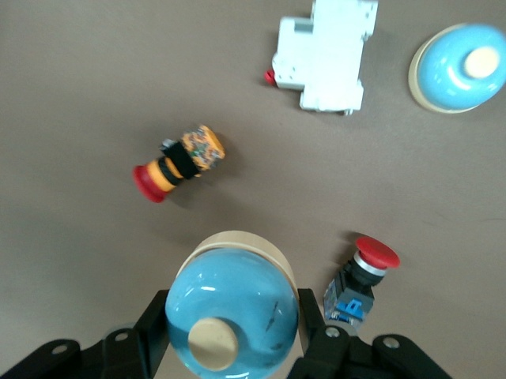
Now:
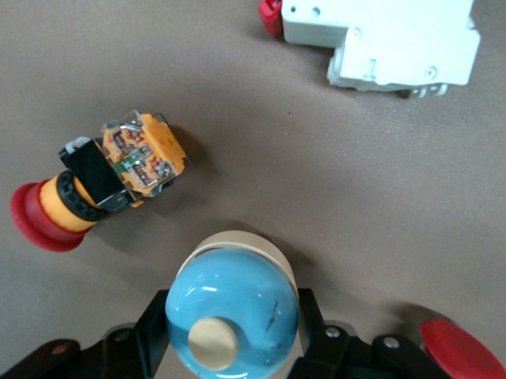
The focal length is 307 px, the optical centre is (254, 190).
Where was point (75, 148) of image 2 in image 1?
[168, 144]
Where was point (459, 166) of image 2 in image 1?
[373, 151]
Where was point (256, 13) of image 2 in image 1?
[262, 75]
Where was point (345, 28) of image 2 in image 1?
[304, 85]
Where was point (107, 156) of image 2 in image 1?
[186, 148]
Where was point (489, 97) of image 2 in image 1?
[384, 114]
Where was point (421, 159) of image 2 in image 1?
[352, 147]
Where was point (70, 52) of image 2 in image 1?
[160, 93]
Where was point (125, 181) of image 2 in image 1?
[194, 161]
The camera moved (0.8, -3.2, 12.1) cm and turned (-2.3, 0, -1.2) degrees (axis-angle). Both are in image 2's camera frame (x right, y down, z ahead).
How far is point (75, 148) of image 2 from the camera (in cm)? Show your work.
In image 1: (168, 144)
Lens distortion: small
Without the rotation = (168, 144) rotated by (2.3, 0, 1.2) degrees = (169, 130)
Shift in x = 169 - 75 = 94 px
Pixels from centre = 169 - 254 = -85 px
Depth = (focal length * move right - pixels from centre * move ahead) / shift = (307 * 0.8 - (-85) * 12.1) / 94 = (245.6 - (-1028.5)) / 94 = 1274.1 / 94 = 13.6 cm
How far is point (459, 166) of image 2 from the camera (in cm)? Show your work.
In image 1: (373, 151)
Lens distortion: small
Without the rotation = (373, 151) rotated by (2.3, 0, 1.2) degrees = (375, 141)
Shift in x = 375 - 459 = -84 px
Pixels from centre = 375 - 254 = 121 px
Depth = (focal length * move right - pixels from centre * move ahead) / shift = (307 * 0.8 - 121 * 12.1) / (-84) = (245.6 - 1464.1) / (-84) = -1218.5 / (-84) = 14.5 cm
